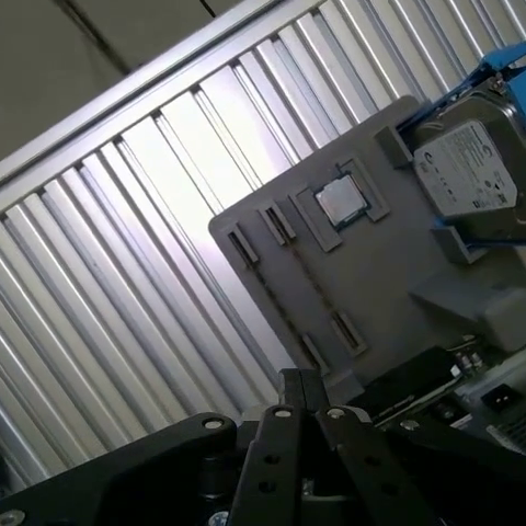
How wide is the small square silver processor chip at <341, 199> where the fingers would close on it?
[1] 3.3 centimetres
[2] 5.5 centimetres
[1] 3.3 centimetres
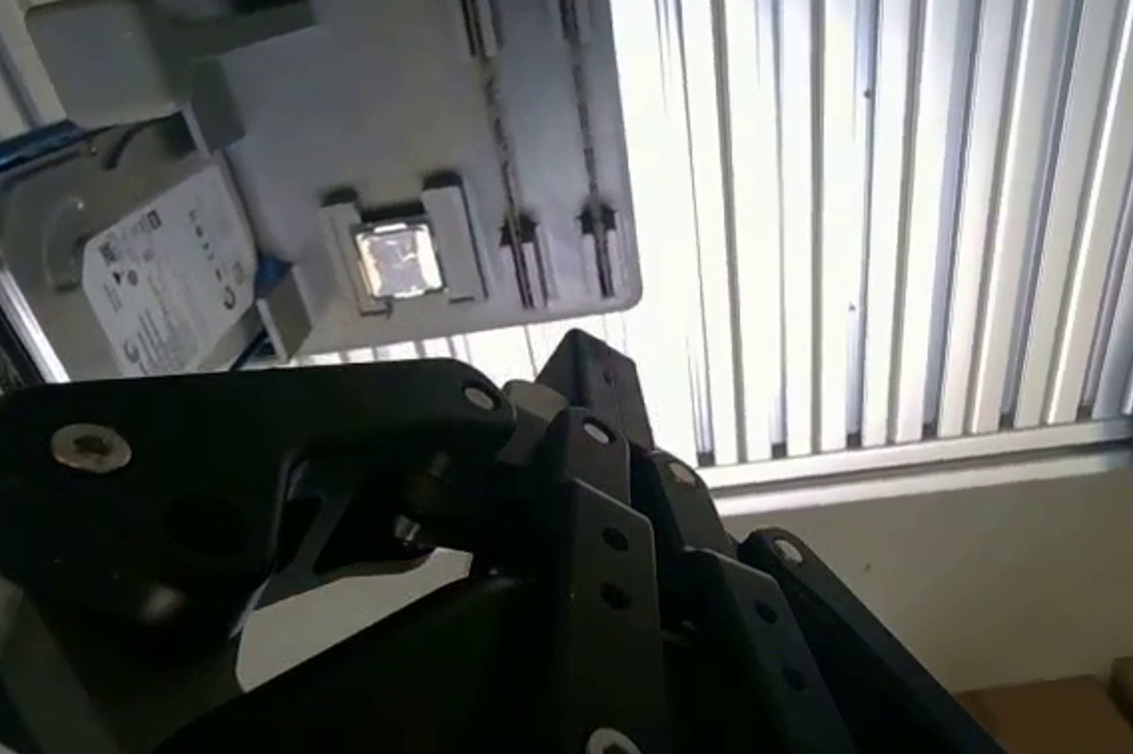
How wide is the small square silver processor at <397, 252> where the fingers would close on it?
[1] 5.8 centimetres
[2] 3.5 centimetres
[2] 3.5 centimetres
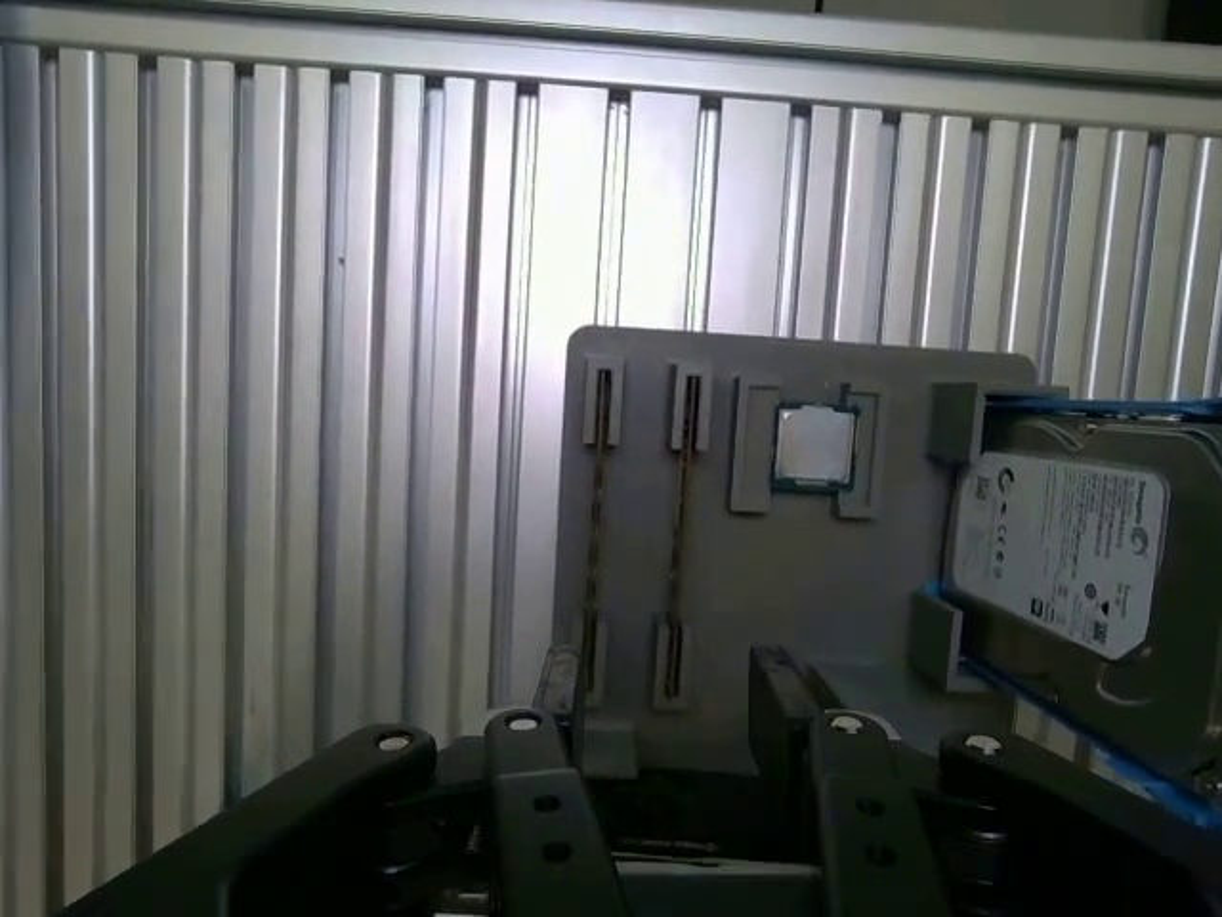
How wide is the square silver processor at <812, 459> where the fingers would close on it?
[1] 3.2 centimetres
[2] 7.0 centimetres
[1] 3.2 centimetres
